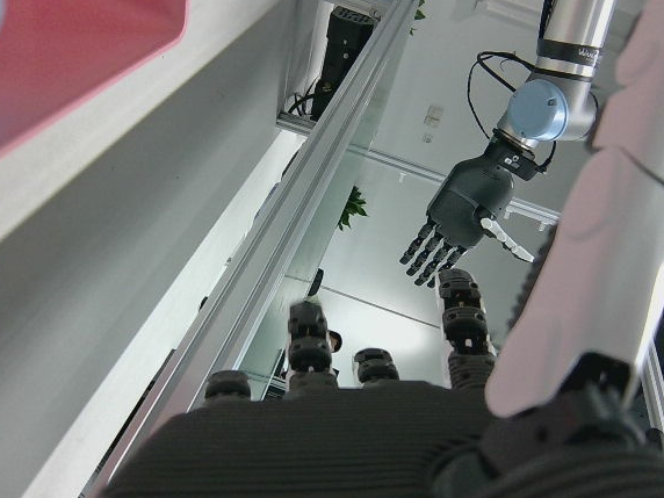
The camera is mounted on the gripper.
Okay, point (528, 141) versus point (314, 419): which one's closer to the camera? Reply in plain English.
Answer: Of point (528, 141) and point (314, 419), nearest the camera position is point (314, 419).
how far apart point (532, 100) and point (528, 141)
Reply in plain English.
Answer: The actual distance between point (532, 100) and point (528, 141) is close to 10.8 centimeters.
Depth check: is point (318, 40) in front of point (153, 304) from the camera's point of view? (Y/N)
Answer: N
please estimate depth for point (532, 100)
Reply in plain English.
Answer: The camera's distance to point (532, 100) comes out to 77.0 centimeters.
